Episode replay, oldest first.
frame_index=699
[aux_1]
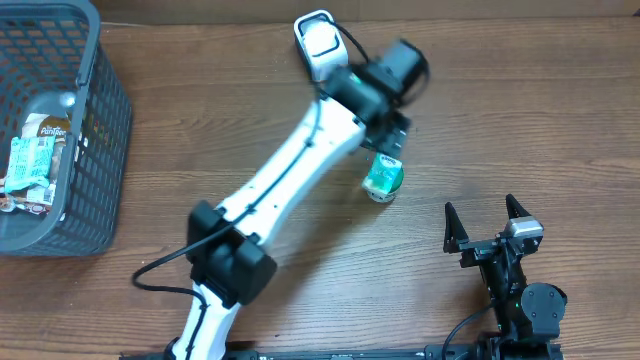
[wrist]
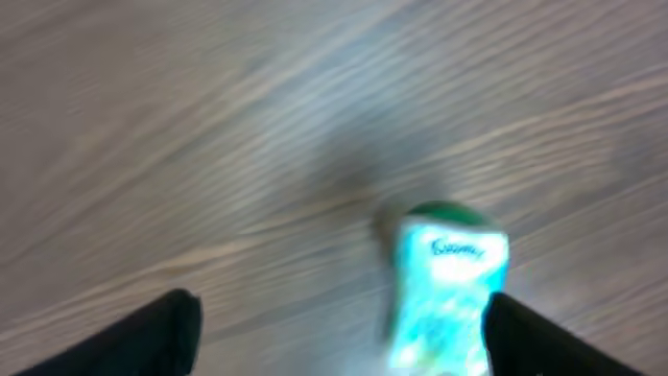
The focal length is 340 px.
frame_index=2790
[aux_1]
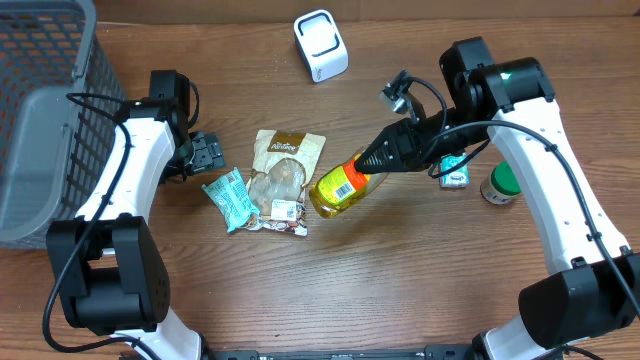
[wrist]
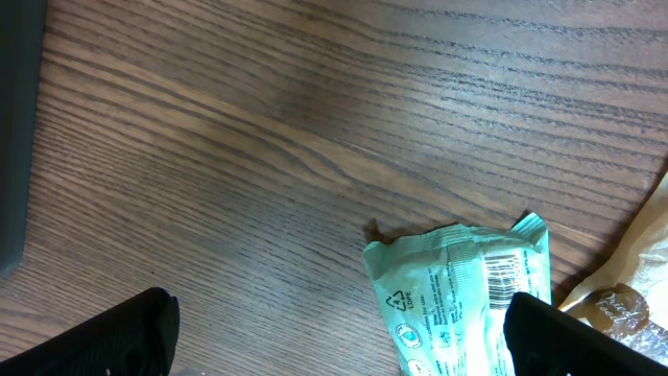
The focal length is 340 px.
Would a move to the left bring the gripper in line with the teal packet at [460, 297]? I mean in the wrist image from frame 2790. No.
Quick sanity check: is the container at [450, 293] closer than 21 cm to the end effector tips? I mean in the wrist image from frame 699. Yes.
